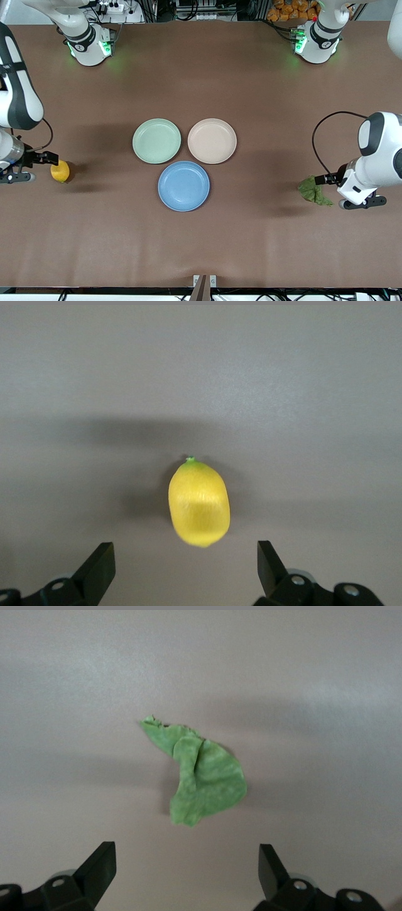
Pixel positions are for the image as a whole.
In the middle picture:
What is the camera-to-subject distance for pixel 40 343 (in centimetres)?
25.2

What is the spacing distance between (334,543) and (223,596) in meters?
0.152

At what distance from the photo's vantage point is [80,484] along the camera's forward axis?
11.07 inches

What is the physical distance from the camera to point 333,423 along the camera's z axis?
0.857ft

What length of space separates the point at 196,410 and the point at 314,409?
0.415 ft

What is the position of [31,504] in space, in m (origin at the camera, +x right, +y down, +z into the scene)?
(-0.205, 0.058, 0.288)

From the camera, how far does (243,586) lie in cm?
30.3

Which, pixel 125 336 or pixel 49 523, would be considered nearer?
pixel 125 336

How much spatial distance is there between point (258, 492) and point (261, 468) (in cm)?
2.8

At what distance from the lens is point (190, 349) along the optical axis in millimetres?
250

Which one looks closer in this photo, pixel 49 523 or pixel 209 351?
pixel 209 351

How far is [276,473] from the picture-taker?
27.3 cm

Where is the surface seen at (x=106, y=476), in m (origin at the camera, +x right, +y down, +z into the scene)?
(-0.110, 0.023, 0.279)

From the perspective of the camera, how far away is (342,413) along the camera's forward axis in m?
0.259

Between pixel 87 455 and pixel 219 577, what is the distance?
216 millimetres

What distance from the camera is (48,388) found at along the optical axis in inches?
10.26

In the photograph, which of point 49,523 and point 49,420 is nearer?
point 49,420

